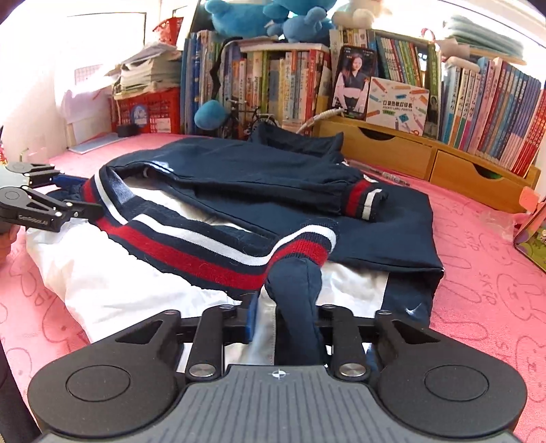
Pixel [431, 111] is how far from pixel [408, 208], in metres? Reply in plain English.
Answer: About 0.284 meters.
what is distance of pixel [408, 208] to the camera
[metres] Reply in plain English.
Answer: I'd say 0.301 meters.
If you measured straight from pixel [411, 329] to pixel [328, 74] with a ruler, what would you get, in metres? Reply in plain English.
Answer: That's roughly 0.543 meters.
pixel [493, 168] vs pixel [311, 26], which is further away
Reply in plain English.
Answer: Probably pixel [311, 26].
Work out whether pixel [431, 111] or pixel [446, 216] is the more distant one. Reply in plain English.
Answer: That would be pixel [431, 111].
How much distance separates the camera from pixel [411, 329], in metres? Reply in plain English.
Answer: Somewhere near 0.075 meters.
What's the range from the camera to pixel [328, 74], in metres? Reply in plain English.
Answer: I'd estimate 0.464 meters.
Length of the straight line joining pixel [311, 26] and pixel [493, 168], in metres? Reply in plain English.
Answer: Roughly 0.472 meters in a straight line.
